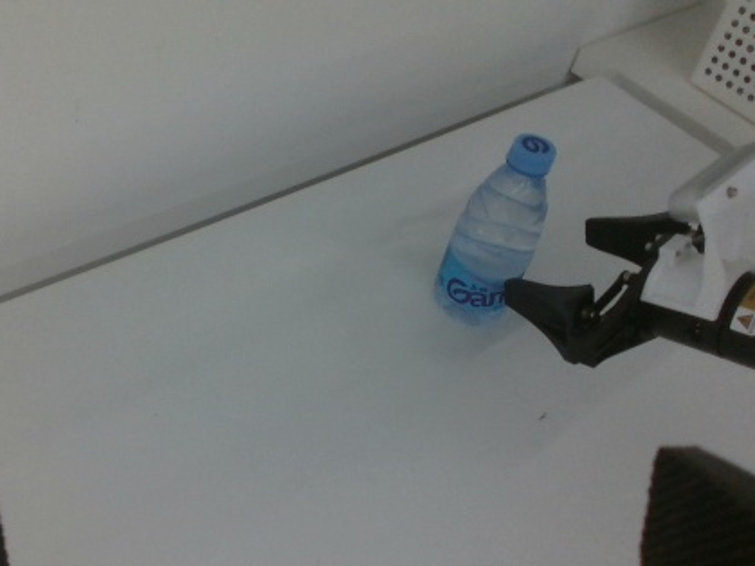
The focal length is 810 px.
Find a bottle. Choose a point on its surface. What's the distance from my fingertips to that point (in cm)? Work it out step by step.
Where the fingertips would meet: pixel (324, 524), depth ≈ 11.9 cm
Bottle: pixel (492, 244), depth ≈ 62.3 cm
Ahead = object depth - fingertip depth = 62.3 - 11.9 = 50.4 cm
Right of the fingertips ≈ 14.4 cm
Down from the fingertips ≈ -9.3 cm
Distance = √(ahead² + right² + down²) = √(50.4² + 14.4² + (-9.3)²) = 53.2 cm
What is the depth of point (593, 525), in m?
0.569
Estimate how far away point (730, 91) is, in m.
0.969
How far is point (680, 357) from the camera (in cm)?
68.4
